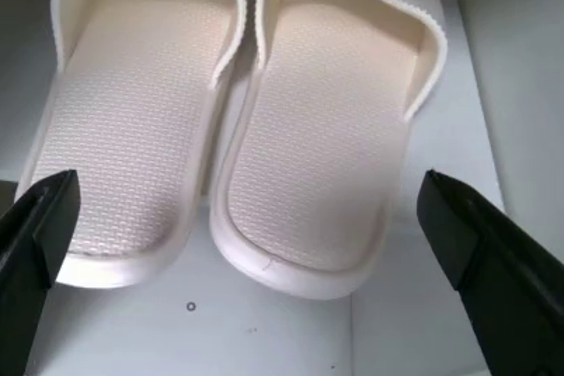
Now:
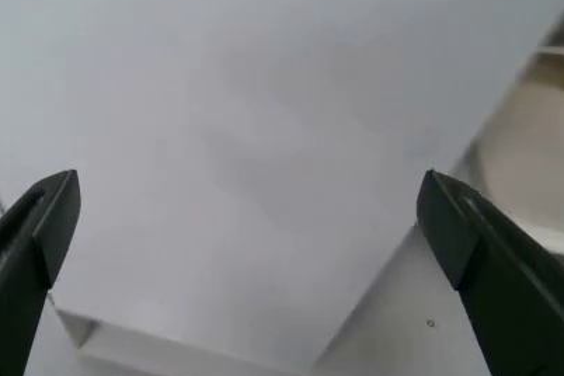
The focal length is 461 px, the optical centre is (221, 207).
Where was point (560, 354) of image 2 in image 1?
on the gripper
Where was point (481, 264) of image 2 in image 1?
on the gripper
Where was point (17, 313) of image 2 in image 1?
on the gripper
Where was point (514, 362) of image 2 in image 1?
on the gripper
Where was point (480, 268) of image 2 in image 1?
on the gripper
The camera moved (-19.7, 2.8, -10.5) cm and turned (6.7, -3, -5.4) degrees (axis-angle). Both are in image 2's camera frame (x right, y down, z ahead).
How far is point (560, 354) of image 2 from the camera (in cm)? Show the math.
In image 1: it moves with the camera, so can't triangulate
Estimated depth ~ 7.3 cm
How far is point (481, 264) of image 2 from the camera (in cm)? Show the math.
In image 1: it moves with the camera, so can't triangulate
Estimated depth ~ 9.7 cm
